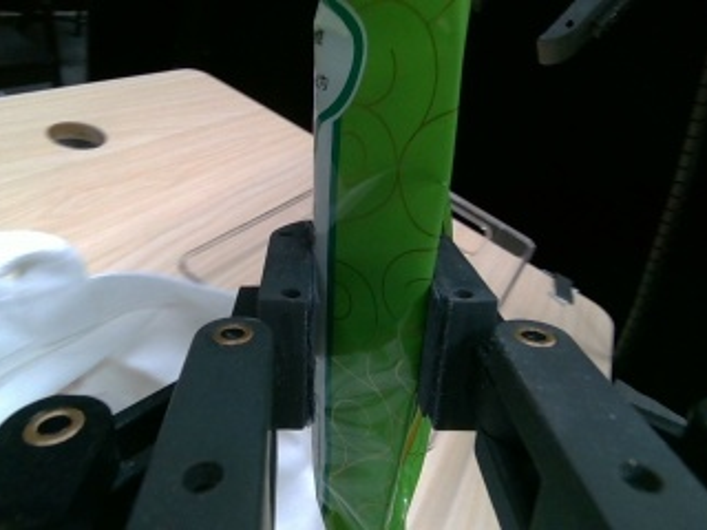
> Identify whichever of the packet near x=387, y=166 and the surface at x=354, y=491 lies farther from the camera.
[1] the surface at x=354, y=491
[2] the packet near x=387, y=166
1
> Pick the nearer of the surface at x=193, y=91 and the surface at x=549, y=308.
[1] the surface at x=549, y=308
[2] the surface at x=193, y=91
1
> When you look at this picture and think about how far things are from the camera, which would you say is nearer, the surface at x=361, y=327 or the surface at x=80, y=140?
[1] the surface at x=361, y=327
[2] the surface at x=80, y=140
1
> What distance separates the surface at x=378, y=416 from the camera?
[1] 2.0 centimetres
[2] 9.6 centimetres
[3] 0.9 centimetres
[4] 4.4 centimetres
2
